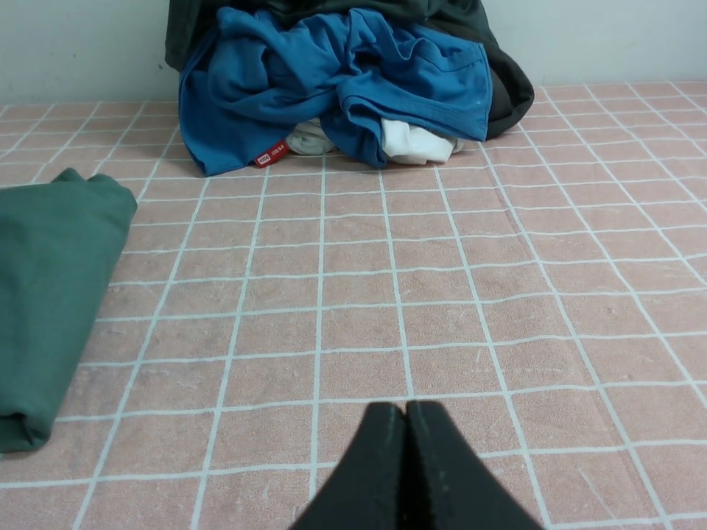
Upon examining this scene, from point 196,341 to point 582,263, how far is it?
254mm

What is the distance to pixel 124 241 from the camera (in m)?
0.442

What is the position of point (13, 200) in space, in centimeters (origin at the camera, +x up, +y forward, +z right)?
(3.8, 41.1, -20.3)

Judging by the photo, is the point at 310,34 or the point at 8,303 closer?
the point at 8,303

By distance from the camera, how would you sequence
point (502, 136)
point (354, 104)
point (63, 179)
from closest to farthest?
point (63, 179), point (354, 104), point (502, 136)

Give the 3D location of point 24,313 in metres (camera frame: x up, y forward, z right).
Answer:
(-0.024, 0.338, -0.162)

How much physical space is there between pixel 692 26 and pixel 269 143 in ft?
1.601

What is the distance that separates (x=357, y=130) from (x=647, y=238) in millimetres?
246

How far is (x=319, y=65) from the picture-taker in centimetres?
54.8

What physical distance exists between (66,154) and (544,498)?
522 mm

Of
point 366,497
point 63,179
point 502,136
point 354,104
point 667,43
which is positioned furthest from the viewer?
point 667,43

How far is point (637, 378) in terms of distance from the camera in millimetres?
346

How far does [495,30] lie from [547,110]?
0.366 feet

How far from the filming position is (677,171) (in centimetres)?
55.5

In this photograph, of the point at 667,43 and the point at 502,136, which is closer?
the point at 502,136

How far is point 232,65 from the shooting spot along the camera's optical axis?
55.7 centimetres

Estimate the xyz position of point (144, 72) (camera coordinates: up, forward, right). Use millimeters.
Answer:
(212, 755, -229)

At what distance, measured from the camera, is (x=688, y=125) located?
0.635m

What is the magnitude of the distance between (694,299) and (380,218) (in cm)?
22.1

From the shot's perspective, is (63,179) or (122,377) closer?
(122,377)

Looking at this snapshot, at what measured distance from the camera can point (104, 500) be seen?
0.296 metres

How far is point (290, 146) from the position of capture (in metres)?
0.596

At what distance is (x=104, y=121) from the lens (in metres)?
0.694
